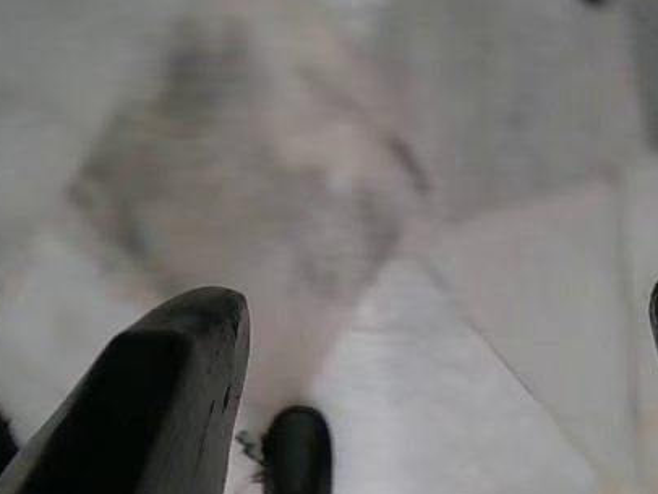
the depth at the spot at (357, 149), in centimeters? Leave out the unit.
66.8
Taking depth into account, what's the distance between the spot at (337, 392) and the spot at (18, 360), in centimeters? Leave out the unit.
31.8
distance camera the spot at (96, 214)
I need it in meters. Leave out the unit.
0.664
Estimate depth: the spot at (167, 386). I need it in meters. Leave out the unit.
0.066
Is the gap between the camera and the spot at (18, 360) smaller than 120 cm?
Yes.
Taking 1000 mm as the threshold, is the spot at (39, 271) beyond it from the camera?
No.
